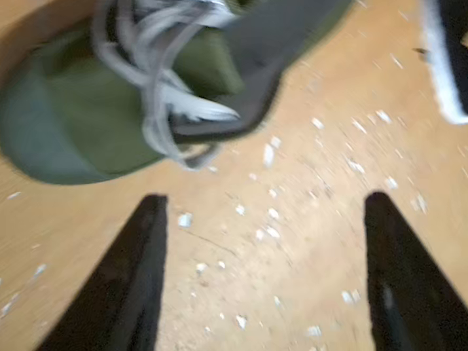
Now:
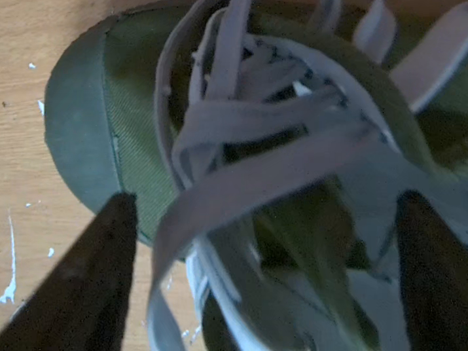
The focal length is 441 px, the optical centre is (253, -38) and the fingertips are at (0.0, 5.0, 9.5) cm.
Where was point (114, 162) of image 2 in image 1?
[65, 135]
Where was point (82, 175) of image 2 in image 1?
[40, 159]
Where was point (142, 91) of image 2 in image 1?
[81, 72]
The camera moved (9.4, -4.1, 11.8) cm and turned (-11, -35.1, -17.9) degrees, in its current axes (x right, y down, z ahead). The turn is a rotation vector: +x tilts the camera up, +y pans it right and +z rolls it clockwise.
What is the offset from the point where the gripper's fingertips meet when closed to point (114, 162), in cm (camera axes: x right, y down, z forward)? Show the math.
Match in image 1: (65, 135)
Lens distortion: small
With the camera's turn undone = (65, 135) rotated by (11, 35.1, 17.9) degrees = (319, 15)
Disparity in x = 319 - 114 = 205 px
Pixels from centre = 319 - 253 = 66 px
Depth = (focal length · move right - pixels from centre · move ahead) / disparity = (441 · 9.4 - 66 · 11.8) / 205 = (4145.4 - 778.8) / 205 = 3366.6 / 205 = 16.4 cm
Right of the camera ≈ -5.2 cm
Down from the camera ≈ 7.0 cm
Offset = (right, down, depth) - fingertips = (-5.2, 7.0, 16.4) - (0.0, 5.0, 9.5) = (-5.2, 2.0, 6.9) cm
Would closing now pinch that exact spot? no
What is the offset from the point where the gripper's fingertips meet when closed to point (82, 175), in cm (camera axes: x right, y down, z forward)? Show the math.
Match in image 1: (40, 159)
Lens distortion: small
With the camera's turn undone = (40, 159) rotated by (11, 35.1, 17.9) degrees = (296, 25)
Disparity in x = 296 - 82 = 214 px
Pixels from centre = 296 - 253 = 43 px
Depth = (focal length · move right - pixels from centre · move ahead) / disparity = (441 · 9.4 - 43 · 11.8) / 214 = (4145.4 - 507.4) / 214 = 3638 / 214 = 17.0 cm
Right of the camera ≈ -6.6 cm
Down from the camera ≈ 7.7 cm
Offset = (right, down, depth) - fingertips = (-6.6, 7.7, 17.0) - (0.0, 5.0, 9.5) = (-6.6, 2.7, 7.5) cm
Would closing now pinch that exact spot? no
